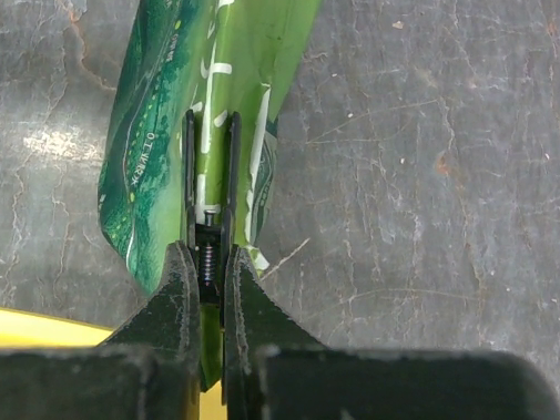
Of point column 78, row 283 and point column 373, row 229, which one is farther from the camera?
Point column 373, row 229
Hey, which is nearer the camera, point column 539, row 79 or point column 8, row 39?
Point column 8, row 39
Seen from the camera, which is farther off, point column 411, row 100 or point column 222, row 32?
Point column 411, row 100
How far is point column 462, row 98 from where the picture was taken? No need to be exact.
0.43 m
